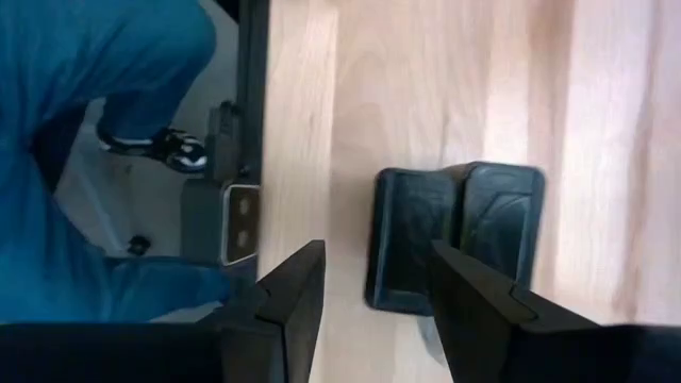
the spot at 519,32 distance from lens	21cm
estimated depth of the spot at 101,213	95cm
the spot at 621,132 camera distance	20cm
